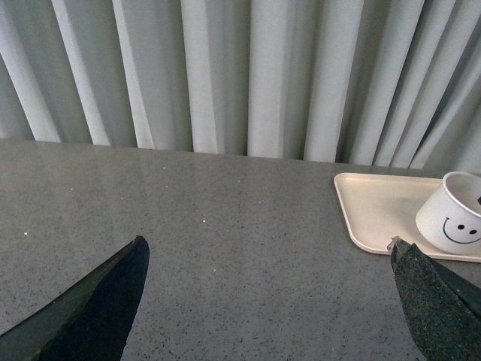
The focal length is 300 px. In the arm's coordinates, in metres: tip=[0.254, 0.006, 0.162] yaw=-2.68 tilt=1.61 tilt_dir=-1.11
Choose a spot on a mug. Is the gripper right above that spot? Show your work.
Mug: at (448, 219)
Going straight down, the gripper lands: below the image
Gap right in the image ≈ 0.289 m
Gap up in the image ≈ 0.264 m
Image right, in the arm's axes = (cos(yaw), sin(yaw)) = (cos(-2.68), sin(-2.68)) = (-0.895, -0.445)
Image up, in the arm's axes = (-sin(yaw), cos(yaw)) = (0.445, -0.895)
Move = gap right · image right + gap up · image up = 0.289 · (-0.895, -0.445) + 0.264 · (0.445, -0.895) = (-0.141, -0.365) m
New position = tip + move = (0.254, 0.006) + (-0.141, -0.365) = (0.113, -0.359) m
Length of the move = √((-0.141)² + (-0.365)²) = 0.391 m
Lined up (within 0.02 m)? 0.391 ≥ 0.02, so no
